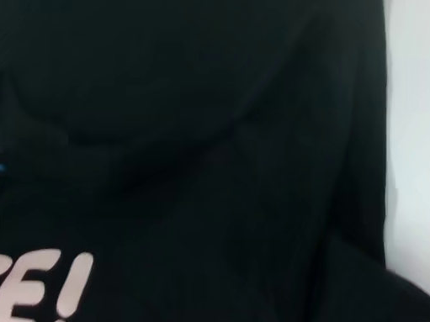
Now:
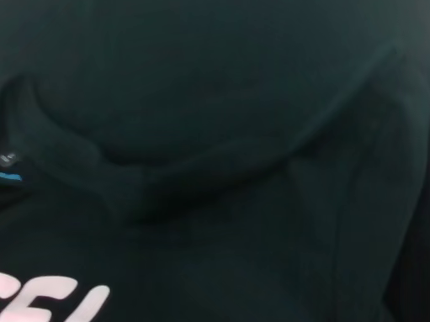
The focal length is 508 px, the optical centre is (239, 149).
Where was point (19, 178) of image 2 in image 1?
[2, 168]
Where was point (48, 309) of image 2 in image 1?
[41, 281]
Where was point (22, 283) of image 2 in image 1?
[13, 260]
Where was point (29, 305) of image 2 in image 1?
[23, 279]
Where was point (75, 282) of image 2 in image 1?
[59, 252]
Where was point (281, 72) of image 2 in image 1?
[230, 47]
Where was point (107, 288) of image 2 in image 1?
[90, 254]
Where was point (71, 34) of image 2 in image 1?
[41, 31]
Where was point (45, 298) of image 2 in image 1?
[35, 270]
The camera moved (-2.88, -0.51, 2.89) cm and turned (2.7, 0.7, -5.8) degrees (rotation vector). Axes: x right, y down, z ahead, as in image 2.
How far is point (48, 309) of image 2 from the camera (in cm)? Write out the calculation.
Same point in image 1: (41, 281)
Lens distortion: small
Corrected for the turn = (41, 281) rotated by (-2.7, -0.7, 5.8) degrees = (17, 286)
Parallax in x = 17 - 48 = -31 px
Pixels from centre = 17 - 239 = -222 px
Depth = (focal length * move right - pixels from centre * move ahead) / parallax = (508 * (-2.88) - (-222) * 2.89) / (-31) = (-1463.04 - (-641.58)) / (-31) = -821.46 / (-31) = 26.5 cm
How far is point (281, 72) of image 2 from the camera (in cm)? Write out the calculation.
Same point in image 1: (230, 47)
Lens distortion: small
Corrected for the turn = (230, 47) rotated by (-2.7, -0.7, 5.8) degrees = (233, 71)
Parallax in x = 233 - 281 = -48 px
Pixels from centre = 233 - 239 = -6 px
Depth = (focal length * move right - pixels from centre * move ahead) / parallax = (508 * (-2.88) - (-6) * 2.89) / (-48) = (-1463.04 - (-17.34)) / (-48) = -1445.7 / (-48) = 30.1 cm
